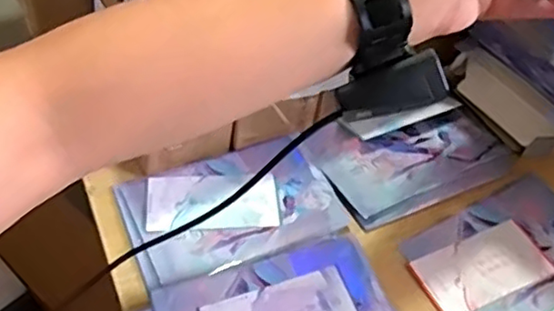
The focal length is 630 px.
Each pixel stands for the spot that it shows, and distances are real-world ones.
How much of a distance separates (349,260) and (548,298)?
169 mm

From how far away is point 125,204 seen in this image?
56.3cm

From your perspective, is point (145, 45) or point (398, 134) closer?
point (145, 45)

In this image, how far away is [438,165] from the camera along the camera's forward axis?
2.008 ft

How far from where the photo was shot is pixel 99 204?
0.562 m

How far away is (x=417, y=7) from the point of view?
15.94 inches

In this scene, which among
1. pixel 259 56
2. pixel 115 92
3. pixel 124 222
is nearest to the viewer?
pixel 115 92

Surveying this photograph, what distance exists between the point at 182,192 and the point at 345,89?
0.222 m

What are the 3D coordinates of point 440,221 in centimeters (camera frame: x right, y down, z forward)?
(14.8, 6.0, 57.6)

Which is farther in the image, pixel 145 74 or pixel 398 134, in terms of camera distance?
pixel 398 134

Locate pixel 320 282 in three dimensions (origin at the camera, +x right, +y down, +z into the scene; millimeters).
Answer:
(35, 101, 507)

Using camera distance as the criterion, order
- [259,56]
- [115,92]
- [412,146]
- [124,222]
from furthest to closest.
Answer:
[412,146] > [124,222] > [259,56] > [115,92]

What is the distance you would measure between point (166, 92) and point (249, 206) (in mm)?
227

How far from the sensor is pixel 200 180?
58.1 cm

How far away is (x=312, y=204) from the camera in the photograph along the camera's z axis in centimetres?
57.1

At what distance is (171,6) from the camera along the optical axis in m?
0.359

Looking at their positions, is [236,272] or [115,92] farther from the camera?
[236,272]

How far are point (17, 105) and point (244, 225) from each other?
10.55 inches

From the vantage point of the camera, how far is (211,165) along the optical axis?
0.592m

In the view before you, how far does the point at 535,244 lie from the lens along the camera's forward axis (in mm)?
568

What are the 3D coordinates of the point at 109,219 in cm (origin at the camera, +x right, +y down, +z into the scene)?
(-14.7, 5.6, 55.6)

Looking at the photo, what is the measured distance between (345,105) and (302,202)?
0.590 ft

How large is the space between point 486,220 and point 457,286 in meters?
0.081
